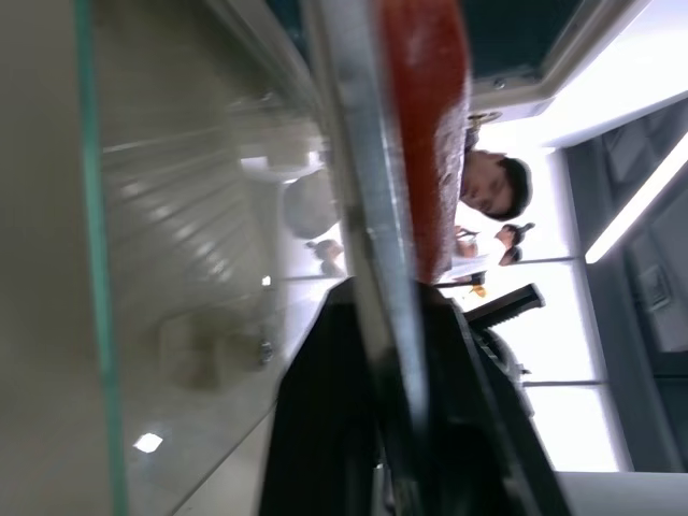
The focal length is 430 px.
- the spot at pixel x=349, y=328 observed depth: 6.7 cm
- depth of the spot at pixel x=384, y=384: 6.2 cm
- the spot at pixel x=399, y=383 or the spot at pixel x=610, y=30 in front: The spot at pixel x=399, y=383
